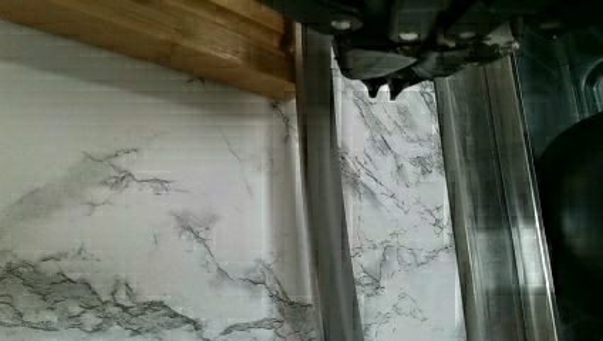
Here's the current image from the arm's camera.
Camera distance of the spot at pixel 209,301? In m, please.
The camera is 0.173m from the spot at pixel 209,301.
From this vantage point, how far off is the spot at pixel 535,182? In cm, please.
Its depth is about 30.5cm.
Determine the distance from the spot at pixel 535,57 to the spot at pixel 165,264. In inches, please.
Somewhere around 15.4in.
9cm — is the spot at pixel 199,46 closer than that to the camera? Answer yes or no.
No.
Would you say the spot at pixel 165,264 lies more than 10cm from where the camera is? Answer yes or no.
Yes.
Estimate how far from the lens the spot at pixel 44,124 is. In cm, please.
14.4cm or so.
